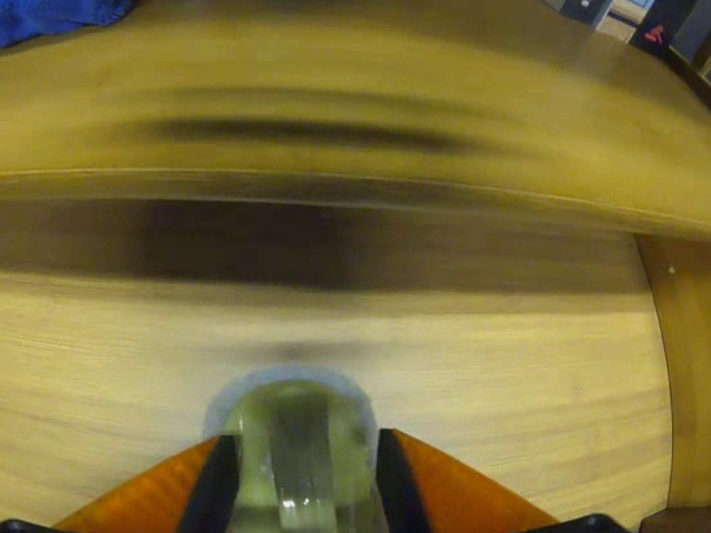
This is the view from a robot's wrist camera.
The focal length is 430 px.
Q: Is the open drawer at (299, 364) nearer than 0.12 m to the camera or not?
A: no
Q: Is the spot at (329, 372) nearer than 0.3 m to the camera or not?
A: yes
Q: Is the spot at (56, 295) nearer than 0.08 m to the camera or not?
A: no
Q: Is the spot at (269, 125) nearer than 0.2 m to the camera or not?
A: yes
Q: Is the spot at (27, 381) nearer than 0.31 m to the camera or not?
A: yes
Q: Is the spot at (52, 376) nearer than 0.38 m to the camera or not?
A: yes
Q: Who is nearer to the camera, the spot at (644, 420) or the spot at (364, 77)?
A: the spot at (364, 77)
